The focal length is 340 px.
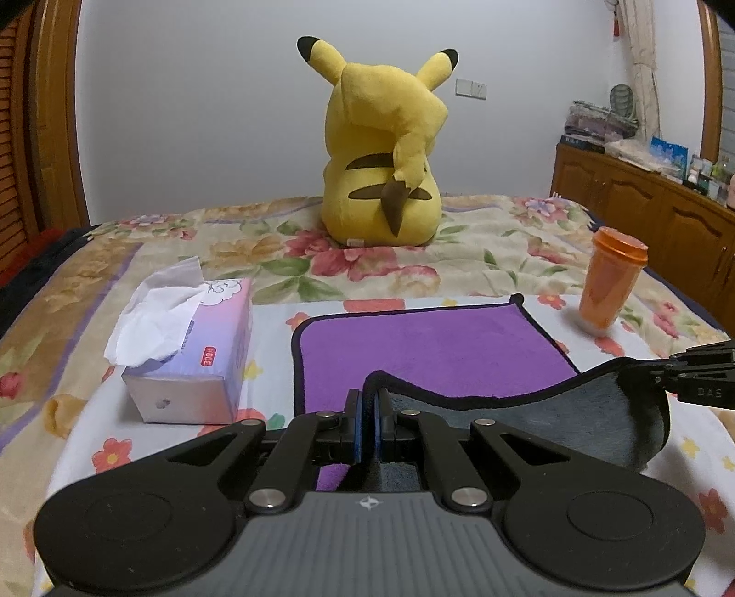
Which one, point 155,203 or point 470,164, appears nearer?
point 155,203

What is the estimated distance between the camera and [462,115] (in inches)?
57.44

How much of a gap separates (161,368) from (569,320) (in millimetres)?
490

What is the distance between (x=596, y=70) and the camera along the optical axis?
1.31 meters

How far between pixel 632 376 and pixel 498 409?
126 mm

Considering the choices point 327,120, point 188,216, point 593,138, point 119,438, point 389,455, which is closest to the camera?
point 389,455

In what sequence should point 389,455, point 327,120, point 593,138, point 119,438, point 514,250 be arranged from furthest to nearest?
point 593,138 > point 514,250 > point 327,120 > point 119,438 > point 389,455

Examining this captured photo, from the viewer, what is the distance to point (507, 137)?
1.55m

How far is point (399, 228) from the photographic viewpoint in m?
0.60

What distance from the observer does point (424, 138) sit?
52.7 cm

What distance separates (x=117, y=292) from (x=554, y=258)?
84.1 centimetres

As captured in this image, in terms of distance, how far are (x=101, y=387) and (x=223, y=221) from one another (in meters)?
0.57

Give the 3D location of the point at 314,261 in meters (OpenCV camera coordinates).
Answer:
(-0.094, -0.095, 0.561)

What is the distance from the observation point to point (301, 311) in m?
0.41

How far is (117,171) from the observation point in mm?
1239

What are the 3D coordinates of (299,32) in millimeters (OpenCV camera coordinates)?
(-320, -1272, 1103)

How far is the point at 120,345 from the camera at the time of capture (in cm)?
21.7

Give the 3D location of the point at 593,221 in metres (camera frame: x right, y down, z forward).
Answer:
(0.708, -0.308, 0.893)

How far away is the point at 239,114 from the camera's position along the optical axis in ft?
4.15

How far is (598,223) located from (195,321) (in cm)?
110.9

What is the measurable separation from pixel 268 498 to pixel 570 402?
0.833ft

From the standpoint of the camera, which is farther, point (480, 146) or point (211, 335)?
point (480, 146)

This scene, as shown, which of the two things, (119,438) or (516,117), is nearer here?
(119,438)
